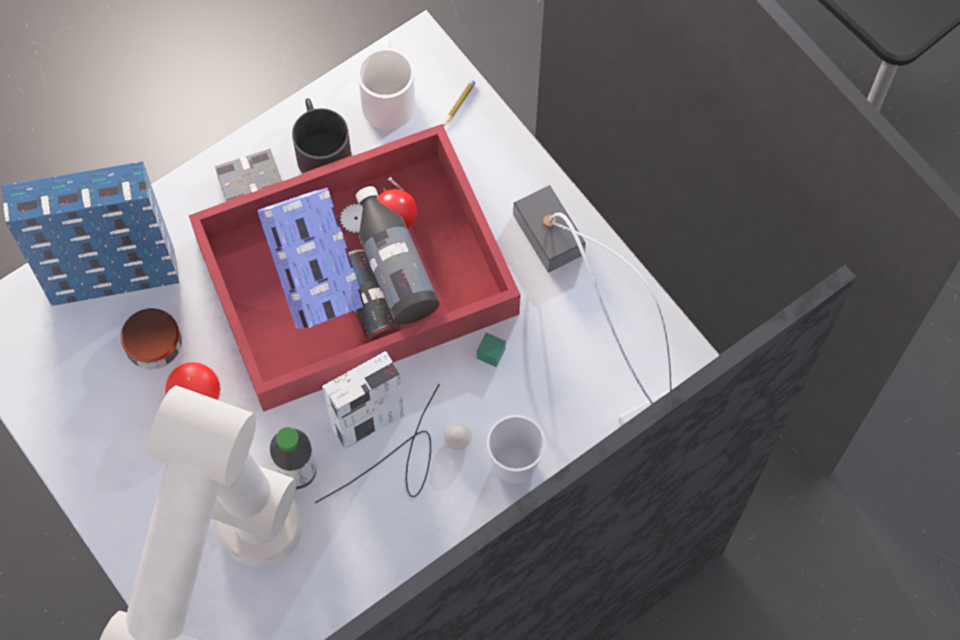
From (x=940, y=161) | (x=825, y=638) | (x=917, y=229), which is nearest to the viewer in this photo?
(x=917, y=229)

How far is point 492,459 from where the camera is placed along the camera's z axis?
99.09 inches

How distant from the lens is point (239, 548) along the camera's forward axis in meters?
2.53

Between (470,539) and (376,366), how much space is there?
504mm

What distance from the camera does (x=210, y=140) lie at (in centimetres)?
361.8

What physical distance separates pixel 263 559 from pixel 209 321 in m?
0.38

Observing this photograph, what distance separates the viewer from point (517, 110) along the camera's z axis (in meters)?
3.65

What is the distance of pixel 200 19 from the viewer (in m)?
3.72

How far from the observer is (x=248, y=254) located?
8.967 feet

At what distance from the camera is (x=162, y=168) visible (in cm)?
359.5

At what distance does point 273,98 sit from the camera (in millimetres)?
3655

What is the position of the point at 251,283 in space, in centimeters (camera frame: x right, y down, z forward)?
(-33.7, -5.4, 271.5)

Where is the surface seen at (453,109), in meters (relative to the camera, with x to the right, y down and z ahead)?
(-0.041, -0.323, 2.819)

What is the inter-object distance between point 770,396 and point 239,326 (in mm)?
756

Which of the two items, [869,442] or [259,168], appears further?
[869,442]

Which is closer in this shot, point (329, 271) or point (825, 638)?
point (329, 271)

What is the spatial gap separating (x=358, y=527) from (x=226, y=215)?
50.2 cm
